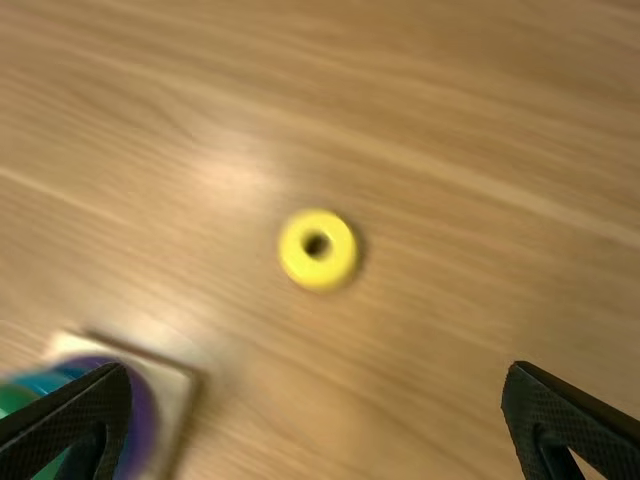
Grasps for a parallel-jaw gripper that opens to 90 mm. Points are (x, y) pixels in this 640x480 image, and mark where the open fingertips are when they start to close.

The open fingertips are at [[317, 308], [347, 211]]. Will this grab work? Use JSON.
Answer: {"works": true}

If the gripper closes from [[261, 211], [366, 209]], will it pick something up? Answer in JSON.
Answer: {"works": false, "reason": "slips"}

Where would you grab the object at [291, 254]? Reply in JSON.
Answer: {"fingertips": [[265, 260], [372, 247]]}

